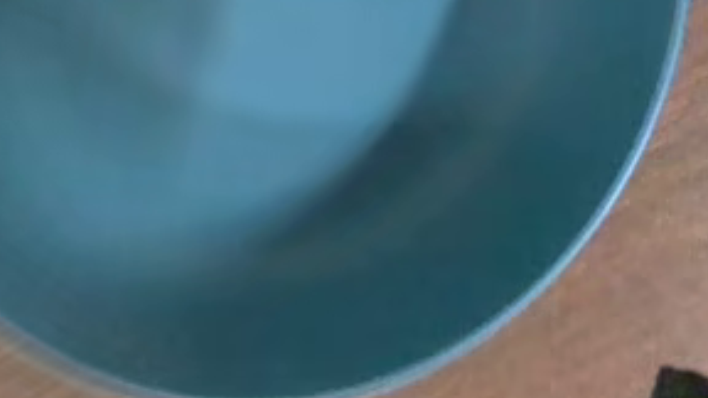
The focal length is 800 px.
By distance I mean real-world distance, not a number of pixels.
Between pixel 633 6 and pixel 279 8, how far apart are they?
8.7 cm

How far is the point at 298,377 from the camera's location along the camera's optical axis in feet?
0.641

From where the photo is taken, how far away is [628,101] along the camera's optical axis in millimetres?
175

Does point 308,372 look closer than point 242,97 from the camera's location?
Yes

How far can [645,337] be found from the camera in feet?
0.713

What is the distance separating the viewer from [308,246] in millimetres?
224

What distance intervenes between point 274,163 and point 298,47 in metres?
0.033

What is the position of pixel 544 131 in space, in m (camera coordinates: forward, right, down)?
(0.195, 0.043, -0.016)

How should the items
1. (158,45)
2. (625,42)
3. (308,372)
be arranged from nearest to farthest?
(625,42)
(308,372)
(158,45)

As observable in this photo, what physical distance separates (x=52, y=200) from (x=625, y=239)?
0.153m

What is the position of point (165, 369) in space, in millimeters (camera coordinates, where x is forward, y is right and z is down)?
(199, -47, 43)

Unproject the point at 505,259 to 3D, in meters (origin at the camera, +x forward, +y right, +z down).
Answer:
(0.192, 0.034, 0.013)

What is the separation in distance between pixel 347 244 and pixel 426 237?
0.074 ft

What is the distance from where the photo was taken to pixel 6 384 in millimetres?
257

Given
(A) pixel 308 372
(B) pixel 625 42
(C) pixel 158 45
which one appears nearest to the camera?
(B) pixel 625 42

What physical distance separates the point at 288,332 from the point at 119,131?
0.248ft

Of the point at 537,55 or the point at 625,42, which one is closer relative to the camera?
the point at 625,42

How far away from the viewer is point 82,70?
218mm

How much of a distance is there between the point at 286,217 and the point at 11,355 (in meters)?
0.109

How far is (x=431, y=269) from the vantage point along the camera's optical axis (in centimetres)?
20.5

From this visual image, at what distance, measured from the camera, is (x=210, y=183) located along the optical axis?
8.91 inches

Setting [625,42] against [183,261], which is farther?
[183,261]

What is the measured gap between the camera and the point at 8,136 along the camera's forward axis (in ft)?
0.699
